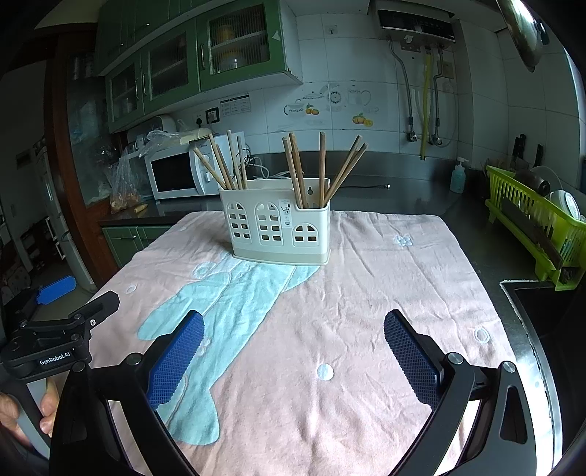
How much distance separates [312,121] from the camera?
97.2 cm

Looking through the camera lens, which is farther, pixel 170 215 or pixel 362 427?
pixel 170 215

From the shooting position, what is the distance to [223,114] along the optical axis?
103.1 centimetres

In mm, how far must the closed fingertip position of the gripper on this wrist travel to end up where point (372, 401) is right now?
160

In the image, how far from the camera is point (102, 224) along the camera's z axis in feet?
3.116

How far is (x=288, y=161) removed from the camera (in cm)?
27.8

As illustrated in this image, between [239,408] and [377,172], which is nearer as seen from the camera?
[239,408]

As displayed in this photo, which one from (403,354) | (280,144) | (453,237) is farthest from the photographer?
(280,144)

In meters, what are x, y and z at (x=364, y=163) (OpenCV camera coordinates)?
(0.352, -0.419, 1.009)

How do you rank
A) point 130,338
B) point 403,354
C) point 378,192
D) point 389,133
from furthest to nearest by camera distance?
point 389,133, point 378,192, point 130,338, point 403,354

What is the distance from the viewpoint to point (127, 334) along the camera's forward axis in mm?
277

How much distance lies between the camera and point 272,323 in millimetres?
300

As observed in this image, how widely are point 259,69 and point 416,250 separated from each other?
78.6 cm

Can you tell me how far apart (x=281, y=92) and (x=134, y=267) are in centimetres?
100.0

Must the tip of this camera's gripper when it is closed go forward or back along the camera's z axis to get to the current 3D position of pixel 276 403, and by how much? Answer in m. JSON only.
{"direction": "forward", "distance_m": 0.070}

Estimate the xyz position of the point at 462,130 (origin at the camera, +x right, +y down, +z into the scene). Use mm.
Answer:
(809, -563, 730)

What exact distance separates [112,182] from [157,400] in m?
1.411

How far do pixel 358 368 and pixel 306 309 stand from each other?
0.383 feet

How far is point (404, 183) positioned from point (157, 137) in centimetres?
116.5

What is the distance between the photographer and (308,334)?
0.910 ft

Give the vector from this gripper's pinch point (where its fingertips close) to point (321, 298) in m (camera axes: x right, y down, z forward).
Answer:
(0.043, 0.038, 0.203)

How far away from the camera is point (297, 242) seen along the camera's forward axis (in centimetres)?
39.2

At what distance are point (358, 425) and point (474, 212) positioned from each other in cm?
78.5

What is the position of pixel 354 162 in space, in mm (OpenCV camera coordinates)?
(91, -126, 302)

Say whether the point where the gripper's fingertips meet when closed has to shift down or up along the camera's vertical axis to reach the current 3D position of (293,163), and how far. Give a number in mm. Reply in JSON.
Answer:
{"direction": "up", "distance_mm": 151}

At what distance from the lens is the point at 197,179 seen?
2.803ft

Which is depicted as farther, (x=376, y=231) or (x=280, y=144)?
(x=280, y=144)
